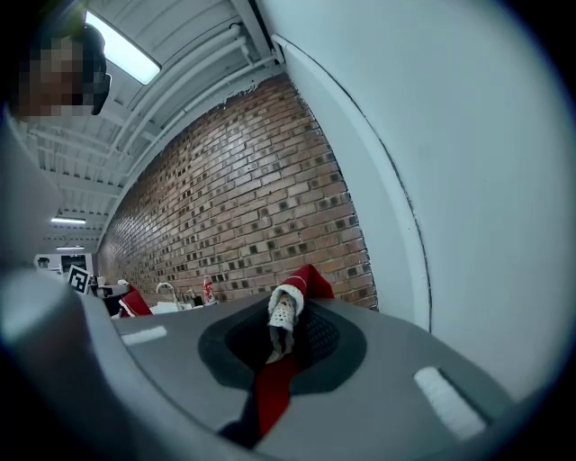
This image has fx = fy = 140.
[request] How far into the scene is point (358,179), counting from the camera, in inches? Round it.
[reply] approximately 18 inches
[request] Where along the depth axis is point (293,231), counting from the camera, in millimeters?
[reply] approximately 697 millimeters
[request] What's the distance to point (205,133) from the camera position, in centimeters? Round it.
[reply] approximately 93 centimeters
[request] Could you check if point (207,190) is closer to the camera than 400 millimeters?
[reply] no
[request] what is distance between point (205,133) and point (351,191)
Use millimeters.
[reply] approximately 1224 millimeters
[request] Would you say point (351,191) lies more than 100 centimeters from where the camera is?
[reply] no
